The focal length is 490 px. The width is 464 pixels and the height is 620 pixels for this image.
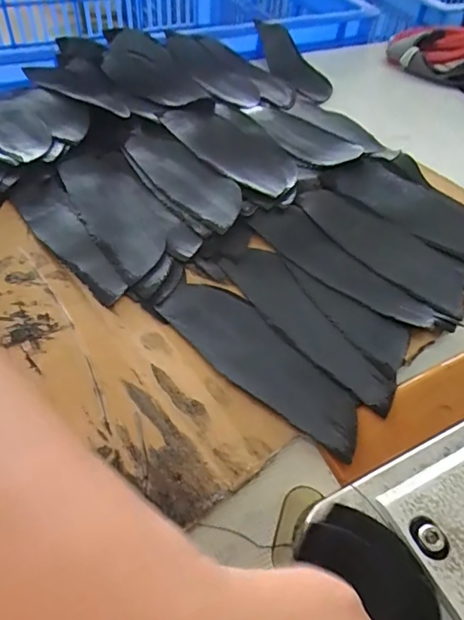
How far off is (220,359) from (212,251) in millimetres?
84

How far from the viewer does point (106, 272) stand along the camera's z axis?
29.8 cm

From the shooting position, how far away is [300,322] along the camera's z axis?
28.3 centimetres

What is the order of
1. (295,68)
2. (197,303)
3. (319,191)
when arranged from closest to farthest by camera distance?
1. (197,303)
2. (319,191)
3. (295,68)

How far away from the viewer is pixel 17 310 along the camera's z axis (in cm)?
27.7

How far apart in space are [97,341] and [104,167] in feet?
0.53

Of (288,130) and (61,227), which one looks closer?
(61,227)

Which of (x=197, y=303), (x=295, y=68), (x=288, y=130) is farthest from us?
(x=295, y=68)

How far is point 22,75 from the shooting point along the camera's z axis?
465 mm

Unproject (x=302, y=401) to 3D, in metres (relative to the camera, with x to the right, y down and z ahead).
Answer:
(0.036, 0.046, 0.246)

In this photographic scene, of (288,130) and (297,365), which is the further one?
(288,130)

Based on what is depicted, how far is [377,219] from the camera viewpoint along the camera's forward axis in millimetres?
339

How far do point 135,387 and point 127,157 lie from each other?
20.6 centimetres

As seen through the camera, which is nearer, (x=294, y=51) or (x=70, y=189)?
(x=70, y=189)

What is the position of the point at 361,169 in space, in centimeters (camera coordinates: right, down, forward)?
(9.5, -10.3, 35.8)

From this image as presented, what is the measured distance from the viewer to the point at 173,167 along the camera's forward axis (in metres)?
0.37

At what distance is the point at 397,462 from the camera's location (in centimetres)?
22.6

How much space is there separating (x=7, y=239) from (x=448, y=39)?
50.7 centimetres

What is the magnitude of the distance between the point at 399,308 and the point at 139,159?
0.745 feet

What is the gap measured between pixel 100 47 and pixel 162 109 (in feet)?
0.34

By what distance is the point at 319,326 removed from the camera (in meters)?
0.28

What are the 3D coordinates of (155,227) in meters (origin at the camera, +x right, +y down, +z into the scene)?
(-0.051, -0.056, 0.326)

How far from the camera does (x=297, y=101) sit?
0.47 metres
